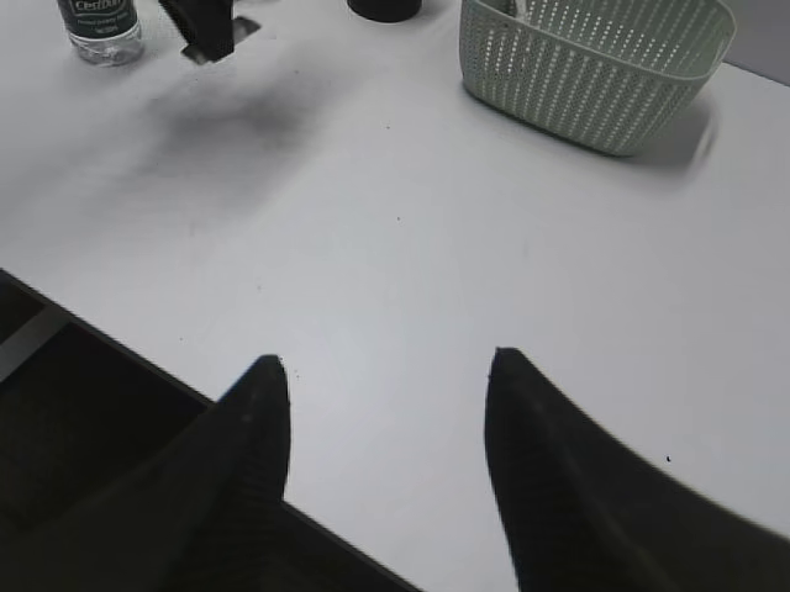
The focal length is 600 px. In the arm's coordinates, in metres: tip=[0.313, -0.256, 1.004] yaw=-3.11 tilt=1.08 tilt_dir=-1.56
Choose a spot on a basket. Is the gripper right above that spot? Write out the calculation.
Basket: at (593, 63)
Going straight down, the gripper lands: below the picture
Offset right in the picture ≈ 0.158 m
Offset up in the picture ≈ 0.332 m
Picture right, in the arm's axes = (cos(yaw), sin(yaw)) = (cos(-3.11), sin(-3.11)) = (-1.000, -0.032)
Picture up, in the arm's axes = (-sin(yaw), cos(yaw)) = (0.032, -1.000)
Move = offset right · picture right + offset up · picture up = 0.158 · (-1.000, -0.032) + 0.332 · (0.032, -1.000) = (-0.147, -0.337) m
Goal = tip + move = (0.313, -0.256) + (-0.147, -0.337) = (0.166, -0.593) m
Length of the move = √((-0.147)² + (-0.337)²) = 0.368 m
Lined up (within 0.02 m)? 0.368 ≥ 0.02, so no
